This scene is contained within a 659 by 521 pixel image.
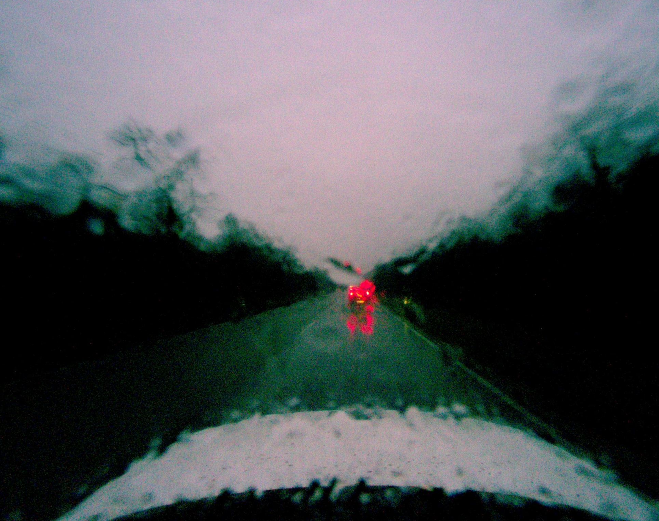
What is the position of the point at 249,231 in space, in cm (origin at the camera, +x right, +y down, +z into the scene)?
(-856, -294, 3685)

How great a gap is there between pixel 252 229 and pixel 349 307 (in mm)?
18370

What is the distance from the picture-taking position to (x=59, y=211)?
531 inches

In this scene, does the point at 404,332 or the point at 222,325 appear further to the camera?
the point at 404,332

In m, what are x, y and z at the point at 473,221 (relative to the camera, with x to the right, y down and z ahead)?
(7.72, -2.04, 17.52)

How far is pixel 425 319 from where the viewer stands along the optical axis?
14002 mm

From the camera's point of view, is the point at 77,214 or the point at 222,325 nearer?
the point at 222,325

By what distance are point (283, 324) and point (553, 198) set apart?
37.9 feet

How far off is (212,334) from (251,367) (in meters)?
4.93

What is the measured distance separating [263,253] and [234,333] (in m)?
28.1

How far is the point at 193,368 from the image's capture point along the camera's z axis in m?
6.44

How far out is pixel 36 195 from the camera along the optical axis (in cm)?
1258

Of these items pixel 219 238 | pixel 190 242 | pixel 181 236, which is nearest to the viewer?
pixel 181 236

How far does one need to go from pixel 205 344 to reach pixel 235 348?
4.01 feet

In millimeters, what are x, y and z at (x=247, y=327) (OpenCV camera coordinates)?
(-3017, 2490, 12405)

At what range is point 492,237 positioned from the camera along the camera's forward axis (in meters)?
17.1

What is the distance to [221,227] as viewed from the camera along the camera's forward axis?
3614cm

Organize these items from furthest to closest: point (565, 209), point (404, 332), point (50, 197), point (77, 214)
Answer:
point (404, 332)
point (77, 214)
point (50, 197)
point (565, 209)

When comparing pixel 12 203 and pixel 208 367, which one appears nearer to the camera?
pixel 208 367

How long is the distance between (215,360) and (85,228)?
37.4 ft

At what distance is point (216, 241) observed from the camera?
97.0 ft

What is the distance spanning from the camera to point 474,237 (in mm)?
19033

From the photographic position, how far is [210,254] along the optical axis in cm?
2774
